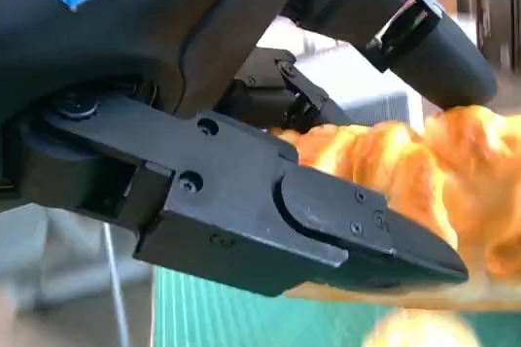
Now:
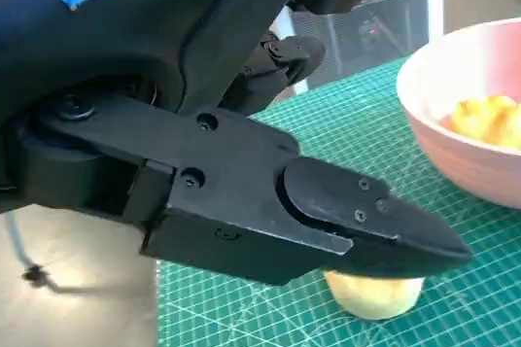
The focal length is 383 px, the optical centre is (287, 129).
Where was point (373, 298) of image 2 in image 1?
out of view
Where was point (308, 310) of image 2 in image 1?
out of view
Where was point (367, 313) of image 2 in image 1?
out of view
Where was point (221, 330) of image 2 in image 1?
out of view
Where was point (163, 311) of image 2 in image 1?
out of view
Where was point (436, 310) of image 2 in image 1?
out of view
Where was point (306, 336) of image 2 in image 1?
out of view
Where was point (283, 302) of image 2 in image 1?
out of view
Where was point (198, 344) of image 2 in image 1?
out of view
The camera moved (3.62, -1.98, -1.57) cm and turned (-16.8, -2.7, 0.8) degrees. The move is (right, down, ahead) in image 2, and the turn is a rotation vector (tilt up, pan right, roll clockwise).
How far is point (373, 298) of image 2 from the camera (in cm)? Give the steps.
Same point in image 1: out of view, so can't triangulate
Depth by eye ≈ 23.7 cm
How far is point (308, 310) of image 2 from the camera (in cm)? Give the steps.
Same point in image 1: out of view, so can't triangulate
Depth by eye ≈ 26.9 cm
